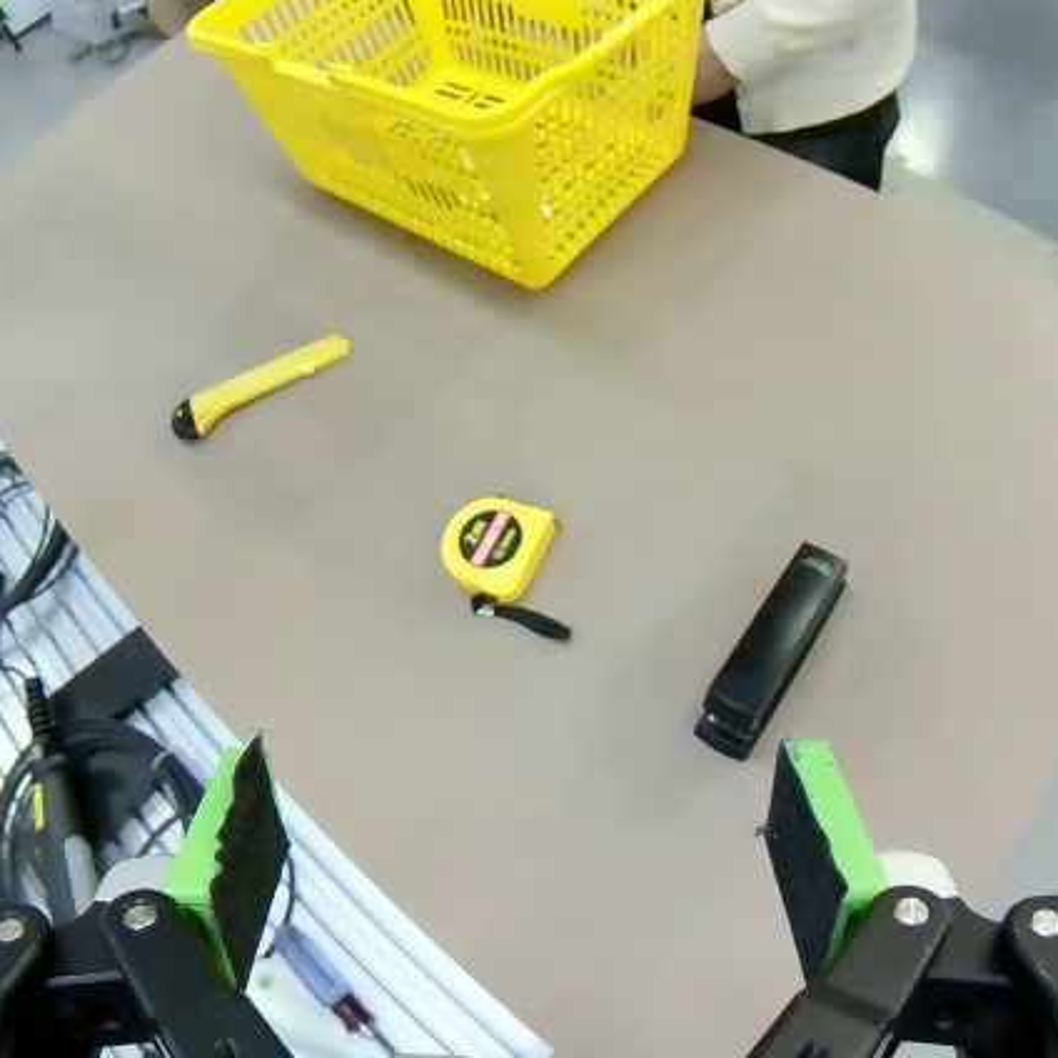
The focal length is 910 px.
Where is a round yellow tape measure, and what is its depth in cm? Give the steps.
Pixel: (495, 540)
Endpoints: (493, 497), (509, 621)
Apparent size = √((509 - 493)² + (621 - 497)²) = 125 px
True size ≈ 7.5 cm
Depth = focal length × true size / apparent size = 910 × 7.5 / 125 = 54.6 cm
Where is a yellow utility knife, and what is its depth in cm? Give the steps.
Pixel: (205, 407)
Endpoints: (173, 430), (338, 336)
Apparent size = √((338 - 173)² + (430 - 336)²) = 190 px
True size ≈ 14.1 cm
Depth = focal length × true size / apparent size = 910 × 14.1 / 190 = 67.5 cm
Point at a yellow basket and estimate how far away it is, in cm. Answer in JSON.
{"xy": [467, 61], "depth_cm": 79.0}
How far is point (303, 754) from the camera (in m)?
0.506
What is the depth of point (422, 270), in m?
0.687
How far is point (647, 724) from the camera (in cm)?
47.7
